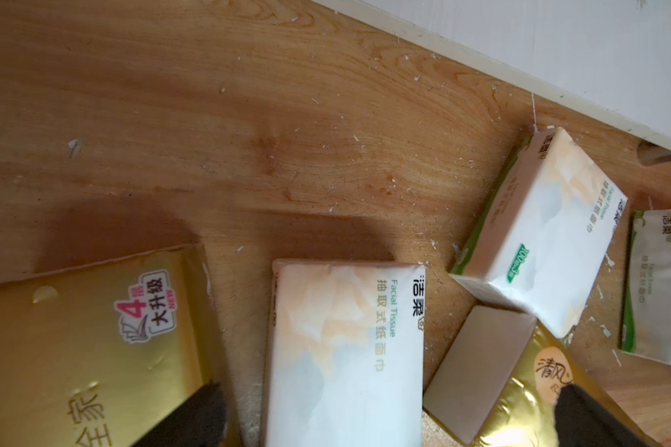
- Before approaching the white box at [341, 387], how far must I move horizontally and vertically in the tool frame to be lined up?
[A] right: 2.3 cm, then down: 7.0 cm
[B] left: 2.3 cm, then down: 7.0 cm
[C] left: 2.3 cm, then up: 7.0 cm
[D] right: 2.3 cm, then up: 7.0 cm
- B
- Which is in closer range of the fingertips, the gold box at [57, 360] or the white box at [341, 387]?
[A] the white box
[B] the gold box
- A
